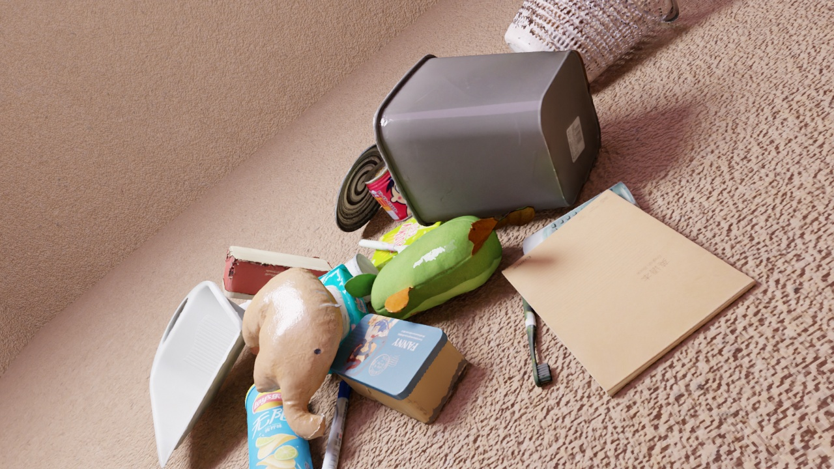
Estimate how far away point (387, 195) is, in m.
1.004
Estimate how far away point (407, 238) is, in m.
0.901
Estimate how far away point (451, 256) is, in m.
0.688
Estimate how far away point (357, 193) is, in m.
1.066
